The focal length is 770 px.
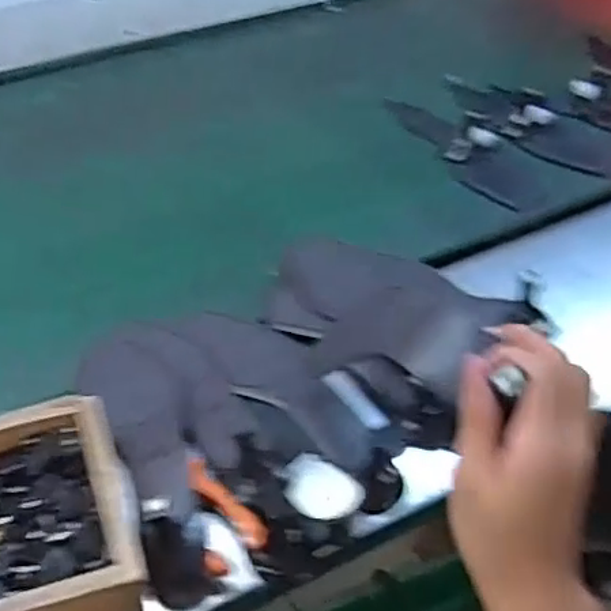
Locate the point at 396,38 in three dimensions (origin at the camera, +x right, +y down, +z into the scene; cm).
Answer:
(12.8, -38.2, 113.8)

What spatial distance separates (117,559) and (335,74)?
2.525 feet

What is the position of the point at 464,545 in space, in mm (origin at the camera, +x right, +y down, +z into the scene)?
(82, 125, 408)

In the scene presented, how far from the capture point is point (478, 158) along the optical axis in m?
0.897

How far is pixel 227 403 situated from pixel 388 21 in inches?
30.83

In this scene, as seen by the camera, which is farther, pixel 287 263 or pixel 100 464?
pixel 287 263

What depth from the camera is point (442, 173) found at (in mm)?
880

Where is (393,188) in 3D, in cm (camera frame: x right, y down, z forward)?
(9.4, -12.6, 85.5)

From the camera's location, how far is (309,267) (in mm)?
759

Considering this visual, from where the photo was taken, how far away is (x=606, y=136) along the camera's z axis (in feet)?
3.211

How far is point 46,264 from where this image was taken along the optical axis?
76.0 cm

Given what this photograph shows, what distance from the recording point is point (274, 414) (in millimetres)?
593

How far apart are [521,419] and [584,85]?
757 millimetres

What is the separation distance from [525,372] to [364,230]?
41.8 cm

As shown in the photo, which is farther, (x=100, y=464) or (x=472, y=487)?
(x=100, y=464)

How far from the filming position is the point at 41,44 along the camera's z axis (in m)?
1.070

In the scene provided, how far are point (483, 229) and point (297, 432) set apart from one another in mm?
342

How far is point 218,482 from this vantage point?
1.808 ft

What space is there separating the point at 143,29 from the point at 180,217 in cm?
39.9

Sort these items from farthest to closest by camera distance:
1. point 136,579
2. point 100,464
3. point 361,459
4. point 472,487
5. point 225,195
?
point 225,195, point 361,459, point 100,464, point 136,579, point 472,487

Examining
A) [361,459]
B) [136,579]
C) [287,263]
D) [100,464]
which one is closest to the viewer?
[136,579]

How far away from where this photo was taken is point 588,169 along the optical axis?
0.914 m

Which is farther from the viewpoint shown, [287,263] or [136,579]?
[287,263]
